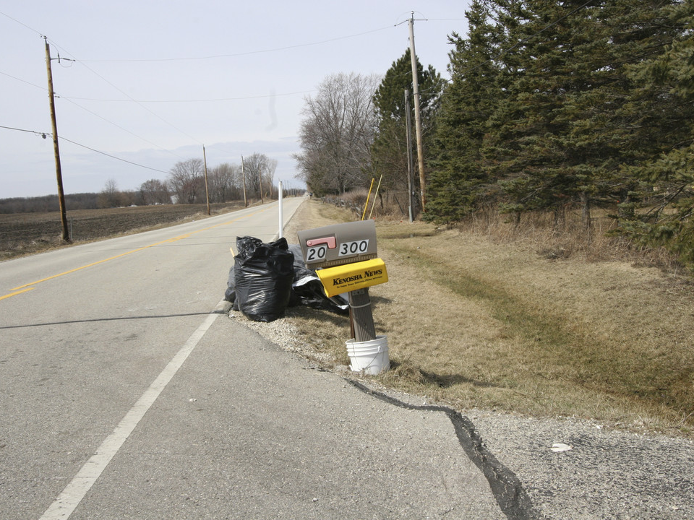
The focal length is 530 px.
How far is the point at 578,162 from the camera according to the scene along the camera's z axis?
14659mm

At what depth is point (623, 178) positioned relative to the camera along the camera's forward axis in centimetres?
1256

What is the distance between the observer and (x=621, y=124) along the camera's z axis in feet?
40.6

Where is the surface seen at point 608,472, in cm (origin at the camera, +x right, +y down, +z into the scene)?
(144, 117, 294)

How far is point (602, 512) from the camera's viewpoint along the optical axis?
2587 millimetres

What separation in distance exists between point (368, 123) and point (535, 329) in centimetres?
5926

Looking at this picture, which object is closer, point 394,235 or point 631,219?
point 631,219

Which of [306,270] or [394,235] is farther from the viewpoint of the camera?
[394,235]

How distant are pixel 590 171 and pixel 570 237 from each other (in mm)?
2085

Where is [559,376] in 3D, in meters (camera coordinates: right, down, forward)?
(2.75, 1.51, 6.91)

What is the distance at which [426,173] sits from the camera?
104 feet

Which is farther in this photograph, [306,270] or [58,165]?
[58,165]

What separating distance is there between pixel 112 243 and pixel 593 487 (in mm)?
20781

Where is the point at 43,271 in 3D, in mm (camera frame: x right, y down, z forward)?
(-7045, 259, 12439)

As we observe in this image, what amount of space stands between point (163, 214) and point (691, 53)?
66332mm

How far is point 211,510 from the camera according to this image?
2825 mm

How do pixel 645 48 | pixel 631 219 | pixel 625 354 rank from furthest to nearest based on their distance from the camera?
pixel 645 48, pixel 631 219, pixel 625 354

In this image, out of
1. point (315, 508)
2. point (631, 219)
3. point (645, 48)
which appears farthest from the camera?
point (645, 48)

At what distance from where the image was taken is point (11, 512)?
2835 millimetres

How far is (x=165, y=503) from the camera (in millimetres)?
2888

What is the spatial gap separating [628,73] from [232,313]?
8.26m

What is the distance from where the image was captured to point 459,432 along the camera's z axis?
3604mm

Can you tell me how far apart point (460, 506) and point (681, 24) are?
506 inches
